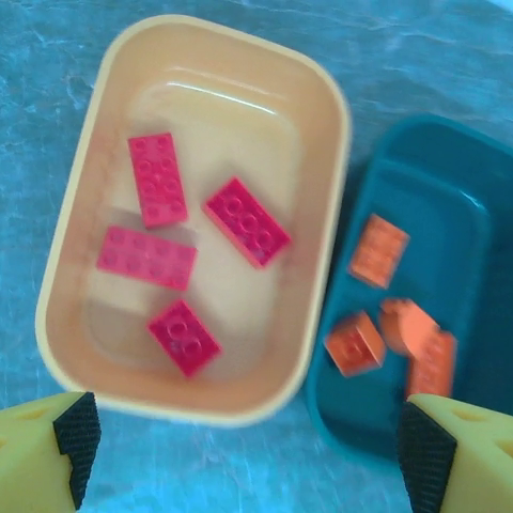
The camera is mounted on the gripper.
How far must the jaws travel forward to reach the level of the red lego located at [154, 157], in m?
Around 0.227 m
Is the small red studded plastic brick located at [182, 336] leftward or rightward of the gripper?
Left
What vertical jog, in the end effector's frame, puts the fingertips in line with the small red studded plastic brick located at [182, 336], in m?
0.101 m down
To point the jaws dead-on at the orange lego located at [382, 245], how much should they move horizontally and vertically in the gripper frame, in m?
0.104 m right, 0.062 m down
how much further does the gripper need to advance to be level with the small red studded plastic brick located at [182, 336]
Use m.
Around 0.165 m
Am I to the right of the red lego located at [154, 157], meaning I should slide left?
Yes
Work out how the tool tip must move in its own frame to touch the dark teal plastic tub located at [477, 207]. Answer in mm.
201 mm right, 49 mm down, 285 mm forward
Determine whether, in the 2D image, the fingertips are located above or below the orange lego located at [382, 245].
Below
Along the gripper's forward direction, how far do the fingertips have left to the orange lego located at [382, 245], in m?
Around 0.232 m
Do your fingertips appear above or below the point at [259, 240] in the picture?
Below
